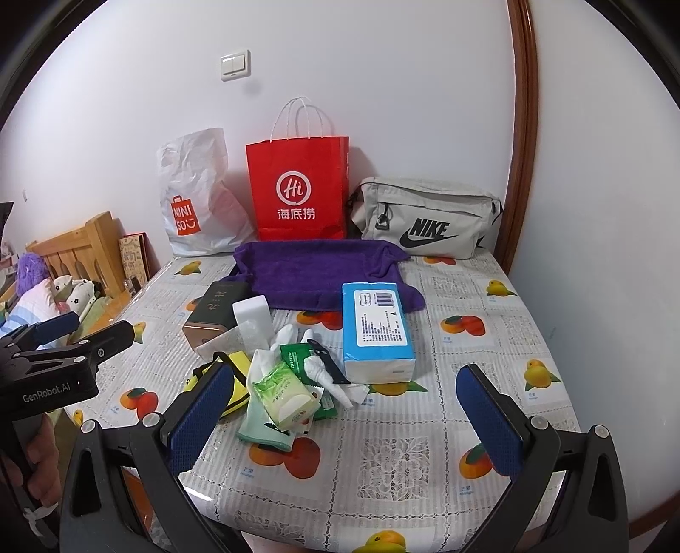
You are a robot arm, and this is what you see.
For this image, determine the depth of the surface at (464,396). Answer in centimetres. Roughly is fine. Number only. 10
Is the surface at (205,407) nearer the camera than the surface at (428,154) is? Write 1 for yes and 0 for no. 1
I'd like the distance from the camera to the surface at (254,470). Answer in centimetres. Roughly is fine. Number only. 23
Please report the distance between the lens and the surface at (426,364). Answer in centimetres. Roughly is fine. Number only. 36
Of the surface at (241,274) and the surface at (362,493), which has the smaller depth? surface at (362,493)
